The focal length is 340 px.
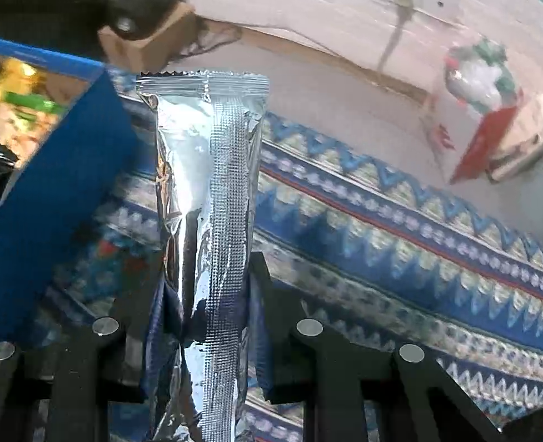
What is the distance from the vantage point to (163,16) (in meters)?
0.758

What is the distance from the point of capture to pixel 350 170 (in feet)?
0.991

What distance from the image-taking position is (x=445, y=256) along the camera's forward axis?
28.7 centimetres

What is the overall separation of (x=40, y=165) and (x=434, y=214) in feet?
1.068

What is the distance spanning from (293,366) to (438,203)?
0.878ft

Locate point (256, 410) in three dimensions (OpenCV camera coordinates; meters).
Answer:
(-0.005, 0.151, 0.245)

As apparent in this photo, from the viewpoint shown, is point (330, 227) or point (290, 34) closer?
point (330, 227)

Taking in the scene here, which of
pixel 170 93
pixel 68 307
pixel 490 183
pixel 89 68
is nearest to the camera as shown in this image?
pixel 170 93

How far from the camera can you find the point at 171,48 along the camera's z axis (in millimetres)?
822

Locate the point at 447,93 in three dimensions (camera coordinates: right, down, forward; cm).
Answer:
(34.1, -21.9, 55.2)

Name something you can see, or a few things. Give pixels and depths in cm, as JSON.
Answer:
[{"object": "long silver foil packet", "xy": [206, 217], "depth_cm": 10.2}, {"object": "patterned cloth", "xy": [414, 251], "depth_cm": 29.2}]

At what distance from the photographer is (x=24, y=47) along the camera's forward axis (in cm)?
23.2

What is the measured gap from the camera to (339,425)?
0.056 metres

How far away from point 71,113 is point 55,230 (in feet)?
0.334

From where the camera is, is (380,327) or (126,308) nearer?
(126,308)

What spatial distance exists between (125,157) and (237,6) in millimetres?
721

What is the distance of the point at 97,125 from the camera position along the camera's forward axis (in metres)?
0.242

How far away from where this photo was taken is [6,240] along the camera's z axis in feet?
0.624
